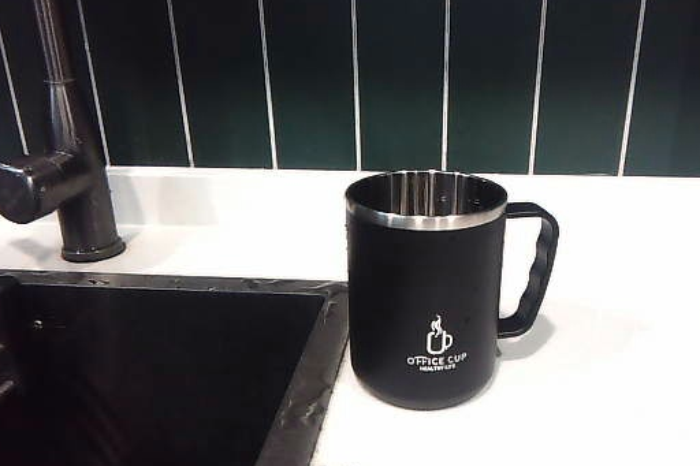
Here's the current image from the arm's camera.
the black mug width across:
0.114 meters
farther from lens, the sink or the black mug:
the sink
